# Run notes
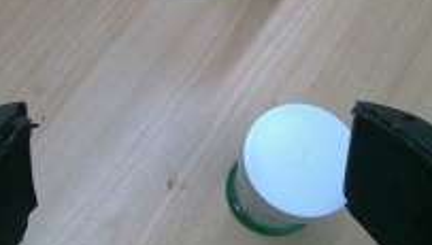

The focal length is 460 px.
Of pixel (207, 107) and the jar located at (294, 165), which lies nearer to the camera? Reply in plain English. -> Looking at pixel (207, 107) and the jar located at (294, 165), the camera sits closer to the jar located at (294, 165).
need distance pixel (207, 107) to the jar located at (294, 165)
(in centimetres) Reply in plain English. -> The distance from pixel (207, 107) to the jar located at (294, 165) is 7.3 cm.
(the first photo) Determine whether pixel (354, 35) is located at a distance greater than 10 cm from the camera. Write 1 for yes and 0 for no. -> 1
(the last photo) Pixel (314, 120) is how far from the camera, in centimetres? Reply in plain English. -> The distance from the camera to pixel (314, 120) is 16.8 cm.
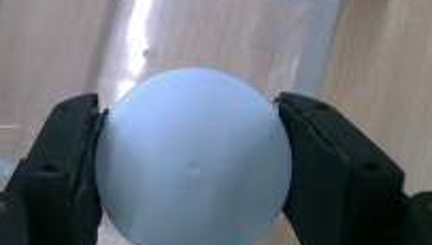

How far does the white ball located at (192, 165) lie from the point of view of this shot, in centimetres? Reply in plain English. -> The white ball located at (192, 165) is at a depth of 9.0 cm.
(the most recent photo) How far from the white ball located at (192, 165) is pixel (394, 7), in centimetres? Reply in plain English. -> Pixel (394, 7) and the white ball located at (192, 165) sit about 21.7 cm from each other.
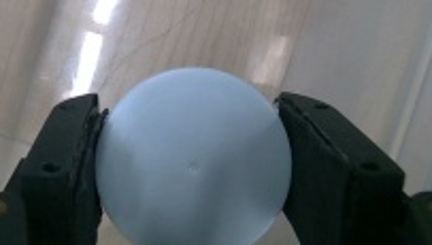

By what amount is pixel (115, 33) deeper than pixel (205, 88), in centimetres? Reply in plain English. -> From the viewpoint, pixel (115, 33) is farther than pixel (205, 88) by approximately 8.3 cm.
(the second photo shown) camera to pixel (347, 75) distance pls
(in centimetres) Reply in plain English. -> Measured from the camera, pixel (347, 75) is 26.6 cm away.
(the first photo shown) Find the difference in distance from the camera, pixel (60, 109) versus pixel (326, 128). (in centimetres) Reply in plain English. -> With pixel (326, 128) set to zero depth, pixel (60, 109) sits at 4.8 cm.
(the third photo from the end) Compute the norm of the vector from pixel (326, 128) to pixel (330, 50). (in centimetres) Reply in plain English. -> The distance from pixel (326, 128) to pixel (330, 50) is 8.5 cm.
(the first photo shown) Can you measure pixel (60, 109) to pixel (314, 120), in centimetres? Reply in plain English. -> Between pixel (60, 109) and pixel (314, 120), the distance is 11.9 cm.
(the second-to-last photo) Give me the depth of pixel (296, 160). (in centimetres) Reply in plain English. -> The scene depth at pixel (296, 160) is 9.5 cm.
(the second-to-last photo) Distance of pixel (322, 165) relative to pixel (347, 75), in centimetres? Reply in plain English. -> A straight line from pixel (347, 75) to pixel (322, 165) would be 19.1 cm long.
